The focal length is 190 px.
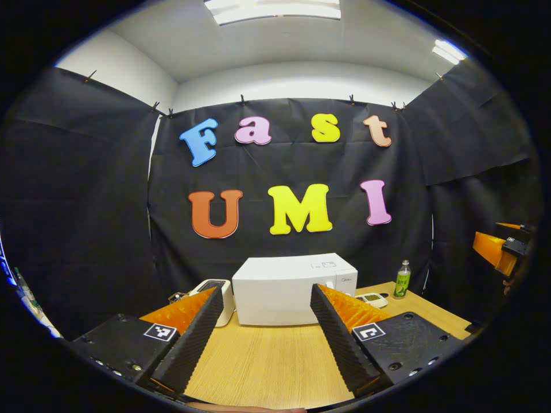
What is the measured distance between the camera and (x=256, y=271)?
1.892 feet

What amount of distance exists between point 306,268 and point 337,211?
0.486m

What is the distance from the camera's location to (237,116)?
3.452 feet

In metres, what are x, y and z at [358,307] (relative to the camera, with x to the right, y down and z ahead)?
(0.055, 0.075, 0.095)

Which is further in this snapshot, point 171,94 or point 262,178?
point 171,94

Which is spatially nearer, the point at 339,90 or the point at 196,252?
the point at 196,252

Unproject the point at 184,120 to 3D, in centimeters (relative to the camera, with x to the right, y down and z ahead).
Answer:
(-64.2, -70.0, 105.7)

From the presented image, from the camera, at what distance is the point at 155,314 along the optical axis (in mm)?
79

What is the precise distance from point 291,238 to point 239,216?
0.315 metres

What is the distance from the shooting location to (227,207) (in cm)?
98.1

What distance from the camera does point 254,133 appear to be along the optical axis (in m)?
1.033

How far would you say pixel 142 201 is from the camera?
0.889 m

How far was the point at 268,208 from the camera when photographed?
98.5 centimetres

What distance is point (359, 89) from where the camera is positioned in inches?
45.80

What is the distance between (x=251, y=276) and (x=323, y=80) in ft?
6.352

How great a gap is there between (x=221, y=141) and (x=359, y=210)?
0.934 metres

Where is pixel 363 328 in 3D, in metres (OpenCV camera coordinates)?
(0.045, 0.069, 0.064)

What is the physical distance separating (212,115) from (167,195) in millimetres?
685

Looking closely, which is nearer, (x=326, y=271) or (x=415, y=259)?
(x=326, y=271)

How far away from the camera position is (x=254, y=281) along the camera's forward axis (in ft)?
1.690

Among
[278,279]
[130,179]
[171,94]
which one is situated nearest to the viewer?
[278,279]

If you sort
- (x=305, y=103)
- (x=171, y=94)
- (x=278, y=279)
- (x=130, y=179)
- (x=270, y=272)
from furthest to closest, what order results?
(x=171, y=94), (x=305, y=103), (x=130, y=179), (x=270, y=272), (x=278, y=279)

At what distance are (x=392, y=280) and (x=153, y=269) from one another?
1474 mm
